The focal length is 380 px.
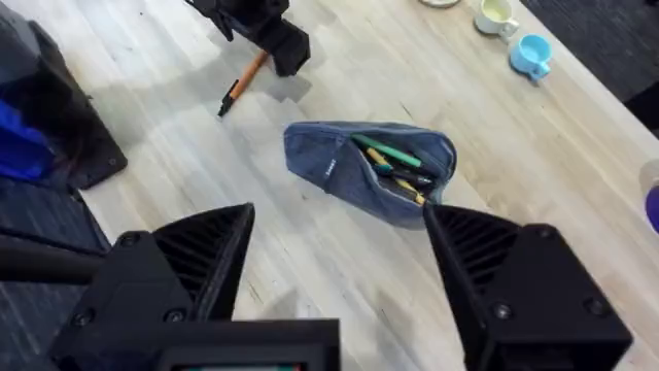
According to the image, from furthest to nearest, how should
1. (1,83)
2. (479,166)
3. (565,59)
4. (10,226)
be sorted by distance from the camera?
(10,226) > (565,59) > (479,166) > (1,83)

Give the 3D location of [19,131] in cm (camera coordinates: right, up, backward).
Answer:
(-38.1, 5.9, -45.5)

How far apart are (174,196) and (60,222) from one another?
1.082m

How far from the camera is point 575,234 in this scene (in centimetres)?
55.2

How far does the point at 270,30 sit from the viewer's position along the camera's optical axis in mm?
461

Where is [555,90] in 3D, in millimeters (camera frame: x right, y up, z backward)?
(368, 150, -625)

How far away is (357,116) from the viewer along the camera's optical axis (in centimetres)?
57.5

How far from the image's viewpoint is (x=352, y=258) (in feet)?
1.678

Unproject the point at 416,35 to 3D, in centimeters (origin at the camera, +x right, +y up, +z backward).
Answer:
(13.8, 24.3, -63.1)

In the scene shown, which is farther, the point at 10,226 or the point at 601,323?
the point at 10,226

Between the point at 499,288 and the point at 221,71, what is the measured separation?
0.550m

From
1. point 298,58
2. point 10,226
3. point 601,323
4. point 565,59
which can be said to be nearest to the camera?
point 601,323

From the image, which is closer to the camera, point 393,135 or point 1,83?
point 1,83

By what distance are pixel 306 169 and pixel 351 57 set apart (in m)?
0.213

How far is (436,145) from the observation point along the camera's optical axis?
1.653 feet

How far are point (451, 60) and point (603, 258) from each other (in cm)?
37.7

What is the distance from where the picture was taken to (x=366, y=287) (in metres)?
0.502

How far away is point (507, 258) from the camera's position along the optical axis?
12.6 cm

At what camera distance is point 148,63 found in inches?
22.42

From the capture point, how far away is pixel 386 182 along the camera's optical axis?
50.4 cm

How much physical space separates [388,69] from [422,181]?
210mm

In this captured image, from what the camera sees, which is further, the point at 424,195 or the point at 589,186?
the point at 589,186

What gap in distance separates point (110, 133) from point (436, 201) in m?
0.464
